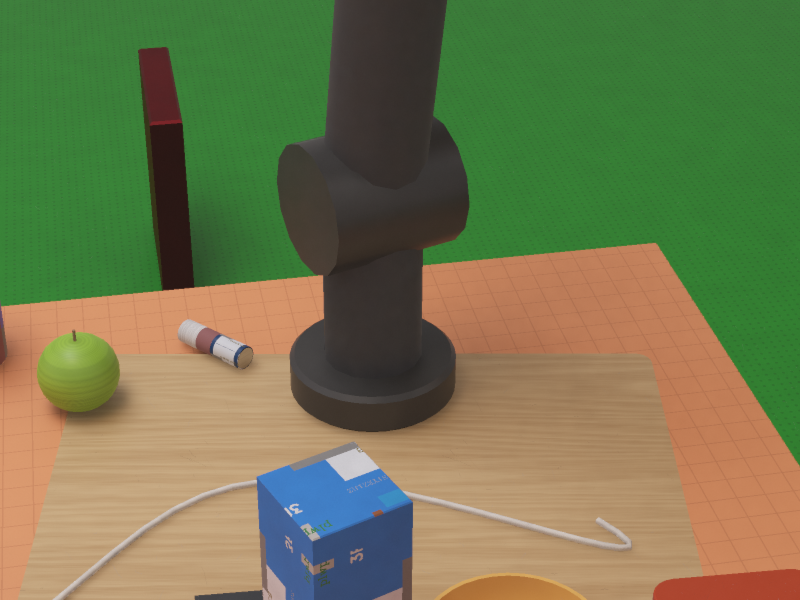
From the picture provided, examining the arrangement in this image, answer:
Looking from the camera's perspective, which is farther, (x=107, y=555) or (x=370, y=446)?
(x=370, y=446)

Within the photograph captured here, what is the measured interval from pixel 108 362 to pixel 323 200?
24.0 centimetres

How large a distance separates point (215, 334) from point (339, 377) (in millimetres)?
138

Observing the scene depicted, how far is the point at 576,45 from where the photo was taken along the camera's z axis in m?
3.689

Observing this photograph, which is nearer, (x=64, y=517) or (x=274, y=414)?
(x=64, y=517)

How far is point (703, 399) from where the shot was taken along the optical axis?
139.3cm

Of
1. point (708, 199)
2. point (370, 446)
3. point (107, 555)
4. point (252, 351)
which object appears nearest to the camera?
point (107, 555)

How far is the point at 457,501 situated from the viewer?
1.278m

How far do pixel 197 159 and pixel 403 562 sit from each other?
89.90 inches

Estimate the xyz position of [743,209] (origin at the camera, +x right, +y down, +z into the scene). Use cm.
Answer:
(63.2, -16.6, 306.4)

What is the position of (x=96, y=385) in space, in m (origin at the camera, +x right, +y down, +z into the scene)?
(-0.245, 0.069, 1.343)

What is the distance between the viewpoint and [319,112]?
133.75 inches

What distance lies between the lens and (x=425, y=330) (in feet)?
4.644

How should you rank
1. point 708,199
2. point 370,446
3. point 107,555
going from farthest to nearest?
point 708,199, point 370,446, point 107,555

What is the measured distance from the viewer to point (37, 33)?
3730mm

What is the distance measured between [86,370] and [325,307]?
198mm

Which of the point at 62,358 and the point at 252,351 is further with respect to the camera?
the point at 252,351

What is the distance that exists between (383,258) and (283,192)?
0.098 metres

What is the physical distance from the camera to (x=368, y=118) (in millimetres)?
1216

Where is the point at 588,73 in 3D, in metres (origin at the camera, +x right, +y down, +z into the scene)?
(0.403, -0.485, 3.564)

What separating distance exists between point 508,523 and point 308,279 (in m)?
0.390

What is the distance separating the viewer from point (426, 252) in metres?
2.927

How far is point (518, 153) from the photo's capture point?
3.248 meters
